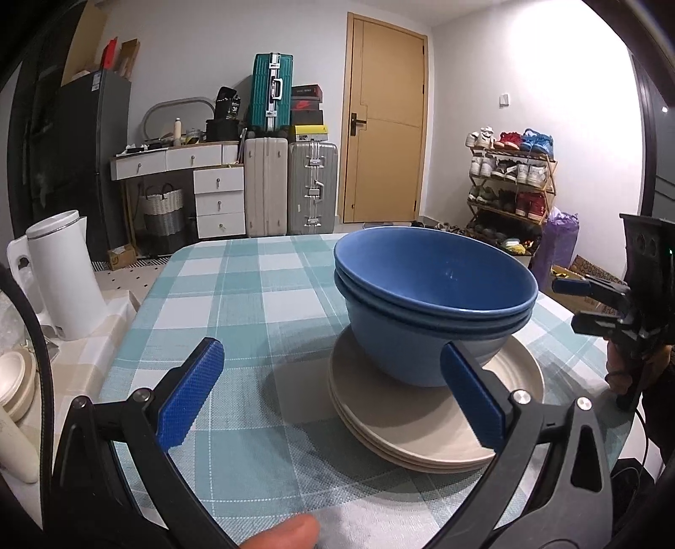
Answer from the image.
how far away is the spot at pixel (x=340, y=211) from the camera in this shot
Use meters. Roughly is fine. Roughly 3.02 m.
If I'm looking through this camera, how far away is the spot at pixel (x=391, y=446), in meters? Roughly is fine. Approximately 0.14 m.
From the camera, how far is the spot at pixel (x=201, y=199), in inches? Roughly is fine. Somewhere near 75 in.
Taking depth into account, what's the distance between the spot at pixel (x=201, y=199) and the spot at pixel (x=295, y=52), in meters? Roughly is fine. About 1.83 m.
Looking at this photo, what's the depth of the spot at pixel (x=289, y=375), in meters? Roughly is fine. It's roughly 0.27 m from the lens.
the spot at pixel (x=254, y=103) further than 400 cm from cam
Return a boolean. false
